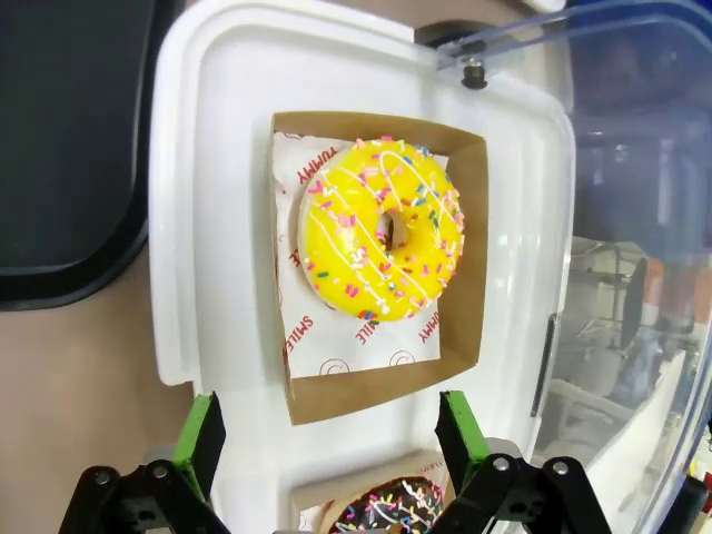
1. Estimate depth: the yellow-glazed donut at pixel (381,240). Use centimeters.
Around 19.8cm.
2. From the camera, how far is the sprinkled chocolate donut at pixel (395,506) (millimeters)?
Around 227mm.
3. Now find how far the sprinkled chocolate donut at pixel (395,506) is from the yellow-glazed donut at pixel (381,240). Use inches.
Around 6.6in.
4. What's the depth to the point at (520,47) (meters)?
Around 0.157m.
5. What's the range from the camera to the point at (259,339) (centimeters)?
Around 20.4cm.
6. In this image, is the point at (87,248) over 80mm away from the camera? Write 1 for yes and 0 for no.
1
